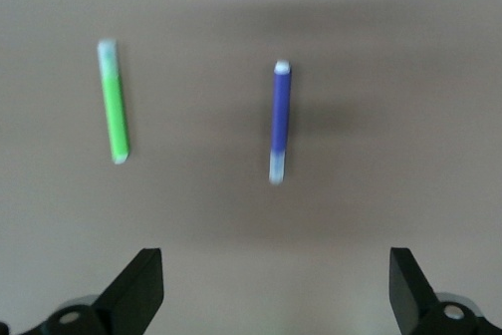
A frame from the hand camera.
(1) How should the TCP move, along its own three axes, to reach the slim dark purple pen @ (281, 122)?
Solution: left 10 mm, up 31 mm and forward 229 mm
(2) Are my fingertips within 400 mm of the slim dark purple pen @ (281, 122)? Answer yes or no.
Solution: yes
